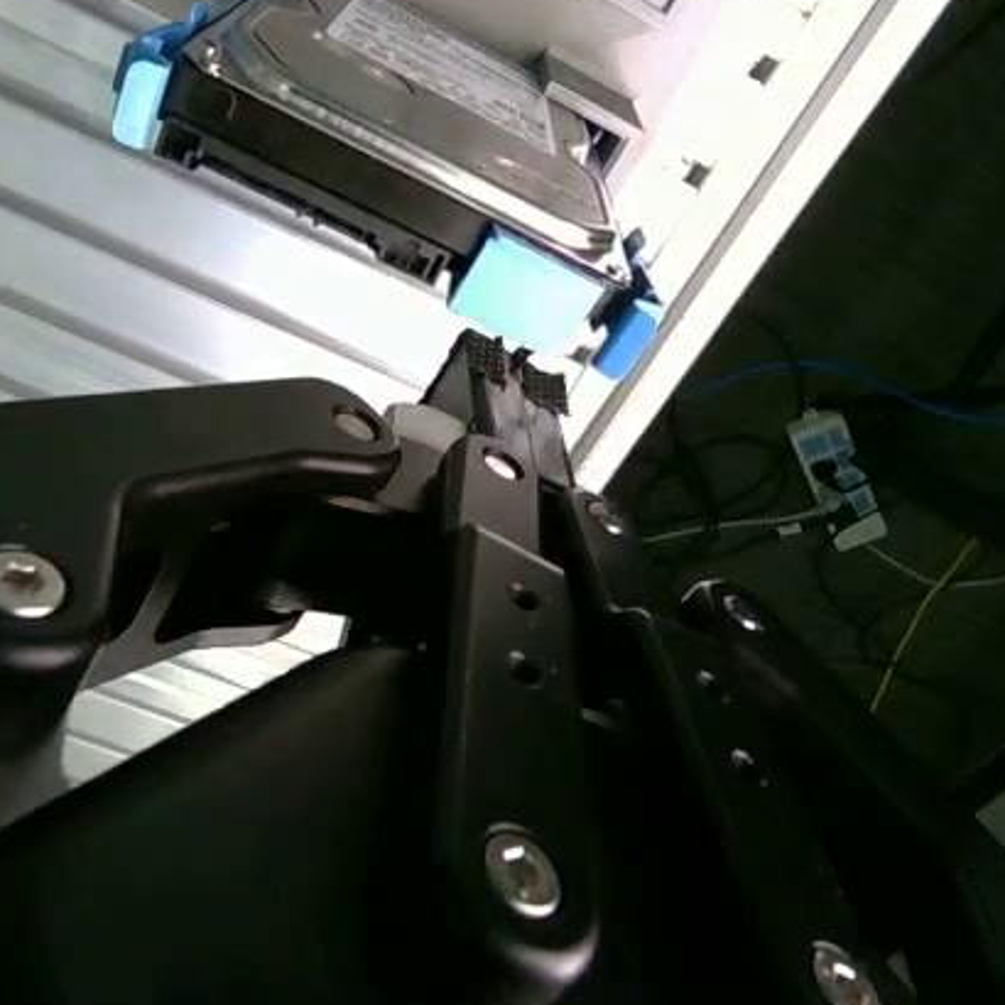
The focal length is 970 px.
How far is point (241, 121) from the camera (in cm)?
18.4
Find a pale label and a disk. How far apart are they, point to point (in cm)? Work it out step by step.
Pale label: at (447, 57), depth ≈ 26.0 cm
Disk: at (400, 131), depth ≈ 19.3 cm
Difference in the image plane ≈ 4.4 cm
Depth difference = 26.0 - 19.3 = 6.7 cm
Straight-line distance = √(difference in the image plane² + depth difference²) = √(4.4² + 6.7²) = 8.0 cm
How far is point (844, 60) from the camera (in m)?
0.317
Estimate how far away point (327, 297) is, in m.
0.371
